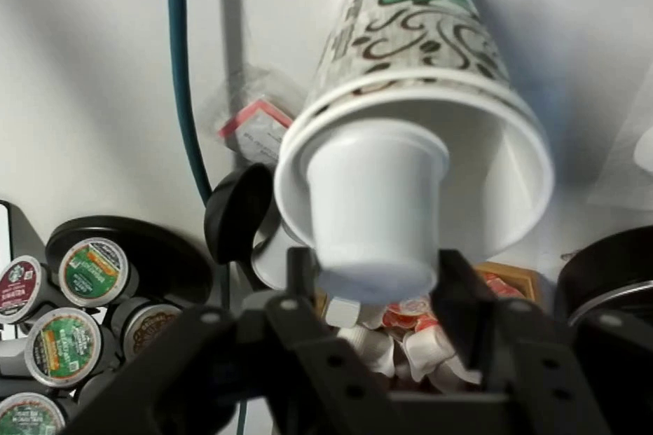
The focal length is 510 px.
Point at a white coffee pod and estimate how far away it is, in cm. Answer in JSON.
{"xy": [375, 204], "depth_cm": 15.1}
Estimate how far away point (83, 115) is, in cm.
33.3
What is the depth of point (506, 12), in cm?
24.1
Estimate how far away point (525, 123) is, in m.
0.142
